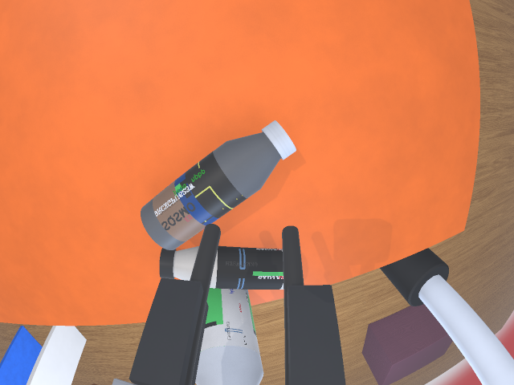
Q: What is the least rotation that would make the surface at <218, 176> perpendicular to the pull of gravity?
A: 26°
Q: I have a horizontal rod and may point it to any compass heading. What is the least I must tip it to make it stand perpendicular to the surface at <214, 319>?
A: 0°
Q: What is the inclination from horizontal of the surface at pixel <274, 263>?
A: 54°
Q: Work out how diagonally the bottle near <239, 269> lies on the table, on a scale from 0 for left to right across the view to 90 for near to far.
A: 9°
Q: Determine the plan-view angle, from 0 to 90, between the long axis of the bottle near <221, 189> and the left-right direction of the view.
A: 35°
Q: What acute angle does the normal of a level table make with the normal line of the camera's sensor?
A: 24°
